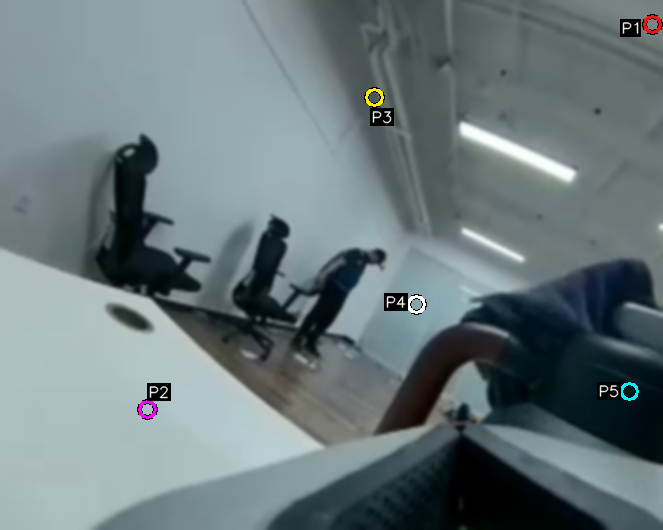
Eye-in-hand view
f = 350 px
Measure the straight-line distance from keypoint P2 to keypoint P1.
308 centimeters

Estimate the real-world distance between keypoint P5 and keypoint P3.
448 centimeters

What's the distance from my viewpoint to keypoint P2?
30 centimeters

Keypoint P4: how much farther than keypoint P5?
574 centimeters

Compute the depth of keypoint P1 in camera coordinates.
143 centimeters

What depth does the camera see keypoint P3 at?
406 centimeters

